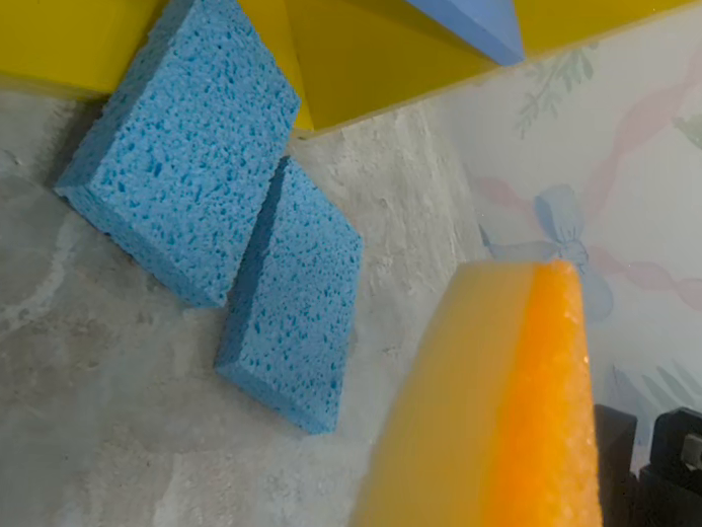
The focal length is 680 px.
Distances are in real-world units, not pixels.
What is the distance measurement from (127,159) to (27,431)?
0.302 ft

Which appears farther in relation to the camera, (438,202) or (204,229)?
(438,202)

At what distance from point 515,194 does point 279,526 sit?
476 millimetres

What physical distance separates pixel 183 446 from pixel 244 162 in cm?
11.8

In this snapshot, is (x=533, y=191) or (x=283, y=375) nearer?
(x=283, y=375)

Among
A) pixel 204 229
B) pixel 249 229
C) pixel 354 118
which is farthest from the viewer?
pixel 354 118

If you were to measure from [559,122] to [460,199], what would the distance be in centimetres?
14.7

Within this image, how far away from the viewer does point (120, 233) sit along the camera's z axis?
286 millimetres

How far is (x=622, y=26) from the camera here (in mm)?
328

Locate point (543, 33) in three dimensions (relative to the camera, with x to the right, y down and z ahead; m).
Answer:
(0.103, -0.114, 0.347)

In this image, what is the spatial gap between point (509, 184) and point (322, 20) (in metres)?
0.37

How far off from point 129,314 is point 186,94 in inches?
3.38

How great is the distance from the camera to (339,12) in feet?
1.31

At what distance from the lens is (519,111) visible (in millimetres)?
707

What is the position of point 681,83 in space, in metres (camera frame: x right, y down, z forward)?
(0.327, -0.168, 0.618)

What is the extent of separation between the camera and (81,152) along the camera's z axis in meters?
0.28

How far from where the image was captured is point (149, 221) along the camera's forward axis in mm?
287

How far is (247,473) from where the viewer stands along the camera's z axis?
0.33 meters

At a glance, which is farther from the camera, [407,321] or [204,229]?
[407,321]

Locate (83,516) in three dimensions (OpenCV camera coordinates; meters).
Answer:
(-0.084, 0.079, 0.260)

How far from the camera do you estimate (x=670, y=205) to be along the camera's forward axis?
2.097 ft

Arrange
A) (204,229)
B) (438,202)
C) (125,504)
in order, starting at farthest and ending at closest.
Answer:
1. (438,202)
2. (204,229)
3. (125,504)

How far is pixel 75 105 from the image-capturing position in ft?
0.97
